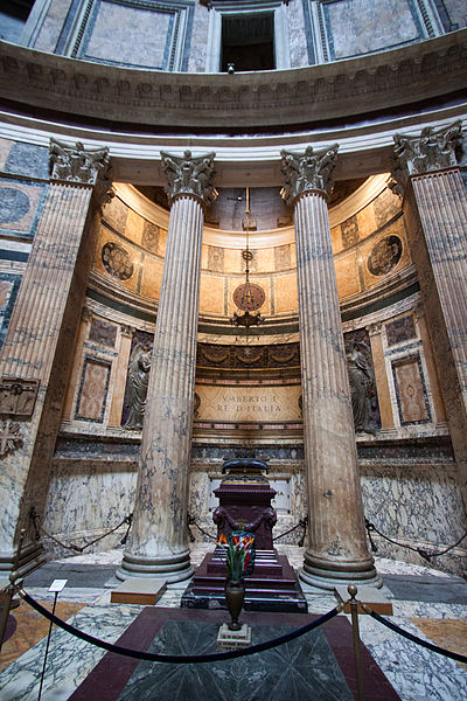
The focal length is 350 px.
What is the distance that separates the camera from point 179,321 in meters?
6.43

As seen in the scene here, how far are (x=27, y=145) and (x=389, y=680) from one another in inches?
420

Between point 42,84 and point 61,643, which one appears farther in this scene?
point 42,84

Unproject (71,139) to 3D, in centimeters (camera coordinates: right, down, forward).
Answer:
(-376, -490, 806)

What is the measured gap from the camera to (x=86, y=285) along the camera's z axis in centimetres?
822

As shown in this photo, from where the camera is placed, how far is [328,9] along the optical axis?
9859mm

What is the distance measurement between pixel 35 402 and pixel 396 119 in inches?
375

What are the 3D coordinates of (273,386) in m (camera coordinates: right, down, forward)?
(1.26, 1.11, 10.84)

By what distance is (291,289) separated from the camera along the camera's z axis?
11.8 m

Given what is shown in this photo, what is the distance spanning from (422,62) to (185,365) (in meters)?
8.38

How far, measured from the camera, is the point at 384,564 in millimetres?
6746

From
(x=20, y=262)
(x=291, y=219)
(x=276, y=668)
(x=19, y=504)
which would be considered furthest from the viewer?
(x=291, y=219)

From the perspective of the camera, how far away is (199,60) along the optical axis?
9.55m

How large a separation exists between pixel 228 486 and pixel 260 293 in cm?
802

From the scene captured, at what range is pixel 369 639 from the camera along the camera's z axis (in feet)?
11.6

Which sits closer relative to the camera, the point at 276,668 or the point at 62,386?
the point at 276,668

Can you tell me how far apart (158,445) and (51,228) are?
500cm

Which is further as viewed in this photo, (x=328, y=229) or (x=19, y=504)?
(x=328, y=229)

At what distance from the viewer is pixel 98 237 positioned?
9.23 m

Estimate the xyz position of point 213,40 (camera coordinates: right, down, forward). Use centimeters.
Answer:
(-58, -879, 984)

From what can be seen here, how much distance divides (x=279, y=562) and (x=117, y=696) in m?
2.93

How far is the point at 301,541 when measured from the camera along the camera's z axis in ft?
24.3

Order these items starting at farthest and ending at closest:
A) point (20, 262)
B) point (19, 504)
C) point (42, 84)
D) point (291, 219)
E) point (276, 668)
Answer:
point (291, 219)
point (42, 84)
point (20, 262)
point (19, 504)
point (276, 668)
